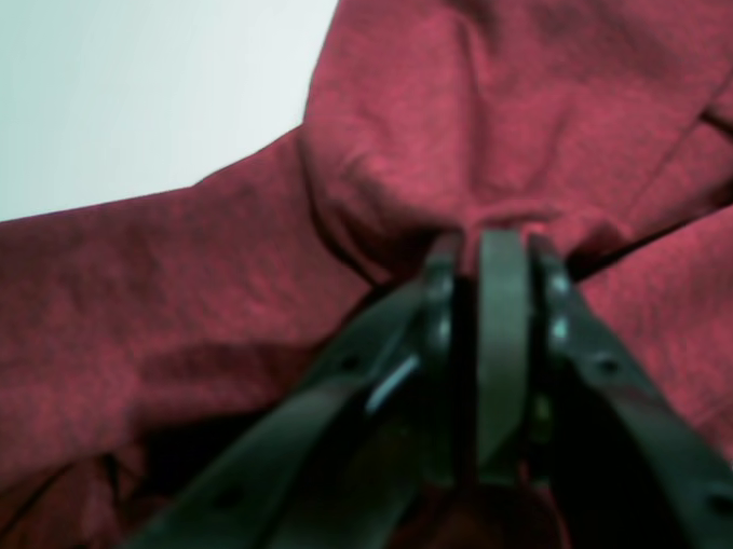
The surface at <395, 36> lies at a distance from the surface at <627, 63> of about 7.4 centimeters.
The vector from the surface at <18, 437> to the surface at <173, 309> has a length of 4.6 centimeters.
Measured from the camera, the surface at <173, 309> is 17.7 centimeters away.
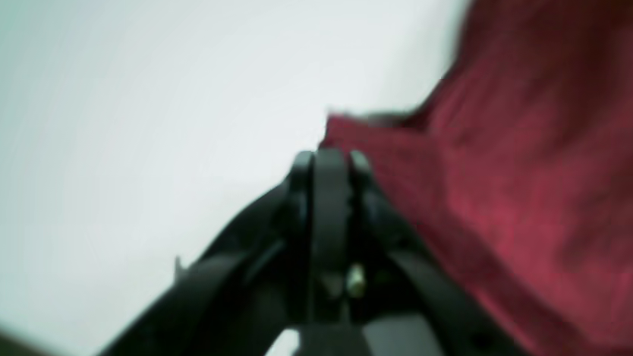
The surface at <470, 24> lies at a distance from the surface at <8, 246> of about 26.8 centimeters.
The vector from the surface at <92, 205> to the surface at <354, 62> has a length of 15.5 centimeters.
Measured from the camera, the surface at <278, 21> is 20.6 centimeters away.
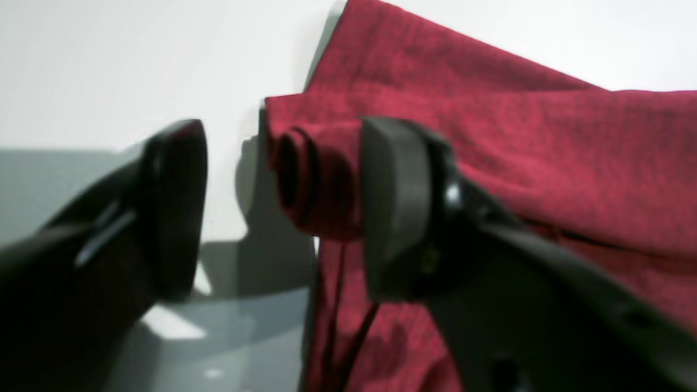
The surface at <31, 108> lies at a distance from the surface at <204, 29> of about 6.9 centimeters.
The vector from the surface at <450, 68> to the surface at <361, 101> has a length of 4.4 centimeters.
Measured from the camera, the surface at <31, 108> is 13.8 centimeters away.
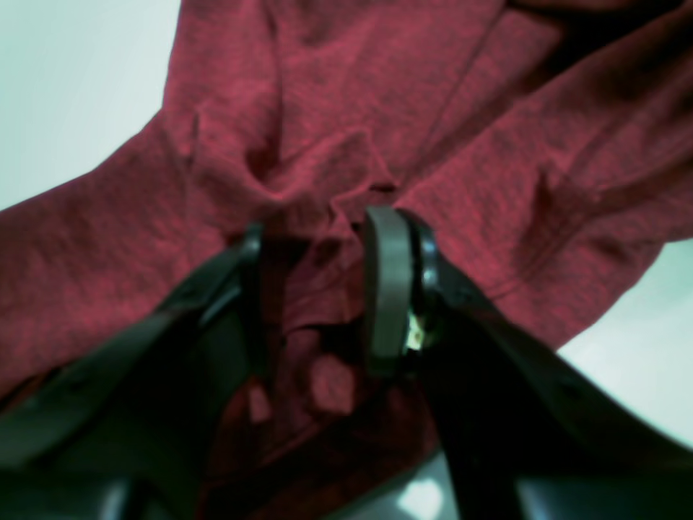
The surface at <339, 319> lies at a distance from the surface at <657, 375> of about 10.3 centimeters.
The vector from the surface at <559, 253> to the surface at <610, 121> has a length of 5.0 centimeters.
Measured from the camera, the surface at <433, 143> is 13.7 centimeters away.
